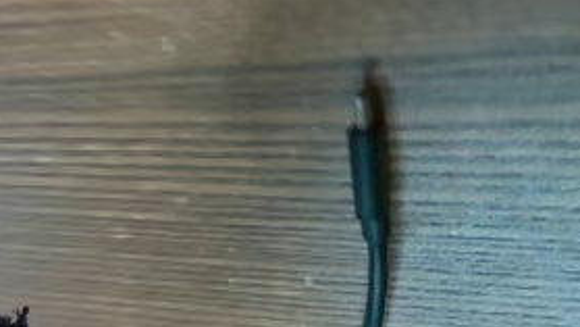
Question: What's the z-distance of the surface at 331,300 from the camera?
Answer: Depth: 7.2in.

Question: Depth to the surface at 391,246, please.
Answer: I'd estimate 6.6in.

Question: Looking at this photo, is the surface at 127,271 farther from the camera than the surface at 356,9?
Answer: yes

Question: Quick one: depth of the surface at 138,121?
Answer: 6.9in or so.

Question: Could you work out the distance between the surface at 331,300 and the surface at 522,265?
Answer: Roughly 2.0in.

Question: Does the surface at 522,265 lie beyond 10in of the camera?
Answer: no

